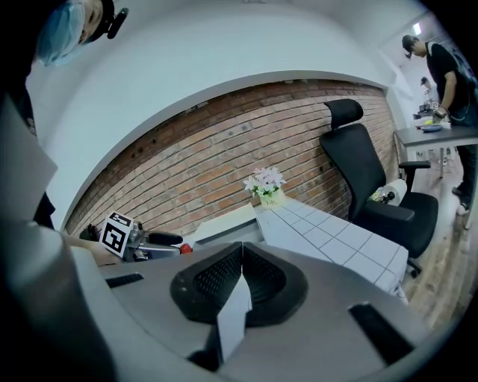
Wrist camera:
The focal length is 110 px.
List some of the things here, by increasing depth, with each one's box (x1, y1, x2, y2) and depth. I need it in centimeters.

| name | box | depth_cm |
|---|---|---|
| red object | [180, 243, 193, 254] | 25.6 |
| potted pink flower | [243, 167, 286, 209] | 46.5 |

